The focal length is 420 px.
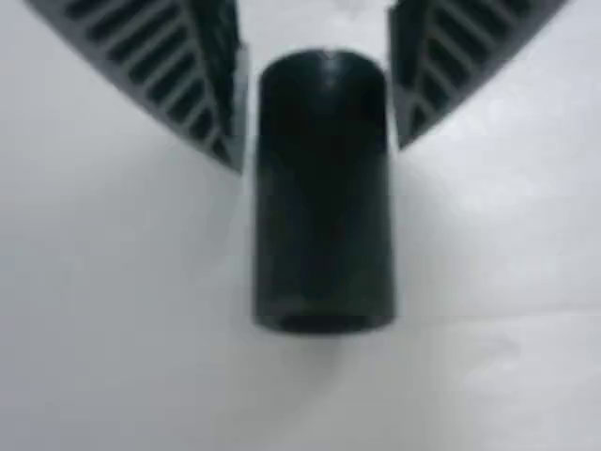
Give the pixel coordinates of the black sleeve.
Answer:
[324, 216]

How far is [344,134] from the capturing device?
0.104m
